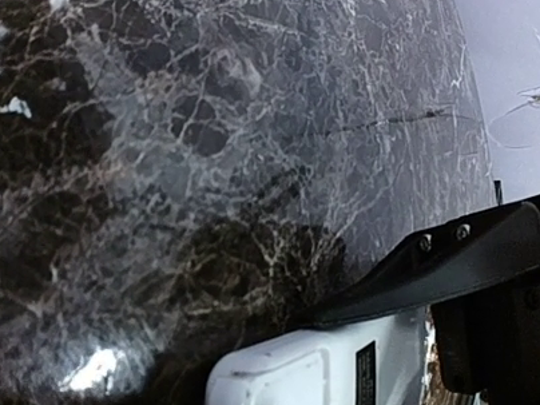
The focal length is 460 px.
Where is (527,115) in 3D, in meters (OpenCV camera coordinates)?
(0.392, -0.129, 0.614)

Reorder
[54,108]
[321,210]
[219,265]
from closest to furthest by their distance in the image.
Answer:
[54,108]
[219,265]
[321,210]

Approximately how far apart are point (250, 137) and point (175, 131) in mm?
29

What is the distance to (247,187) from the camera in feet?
0.403

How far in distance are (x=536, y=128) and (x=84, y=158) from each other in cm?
70.2

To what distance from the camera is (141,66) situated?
3.72 inches

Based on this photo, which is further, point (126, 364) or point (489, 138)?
point (489, 138)

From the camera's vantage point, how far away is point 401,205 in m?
0.232

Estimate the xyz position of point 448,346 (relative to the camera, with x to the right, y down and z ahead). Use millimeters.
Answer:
(76, 60, 177)

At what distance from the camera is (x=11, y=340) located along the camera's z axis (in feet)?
0.215

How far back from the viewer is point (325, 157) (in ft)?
0.534

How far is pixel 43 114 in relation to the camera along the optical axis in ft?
0.243

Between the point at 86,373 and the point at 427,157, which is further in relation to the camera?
the point at 427,157

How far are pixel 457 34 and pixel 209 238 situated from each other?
0.496m

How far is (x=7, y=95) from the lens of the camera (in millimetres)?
68

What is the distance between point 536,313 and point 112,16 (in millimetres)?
153

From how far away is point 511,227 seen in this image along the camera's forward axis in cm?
12.9

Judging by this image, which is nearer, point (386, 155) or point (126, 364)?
point (126, 364)

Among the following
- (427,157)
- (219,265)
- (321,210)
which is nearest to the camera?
(219,265)

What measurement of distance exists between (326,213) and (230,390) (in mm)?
81

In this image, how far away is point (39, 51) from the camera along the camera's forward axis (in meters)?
0.074

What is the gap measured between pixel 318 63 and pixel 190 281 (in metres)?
0.102

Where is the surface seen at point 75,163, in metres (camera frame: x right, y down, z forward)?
(-0.036, -0.007, 0.079)
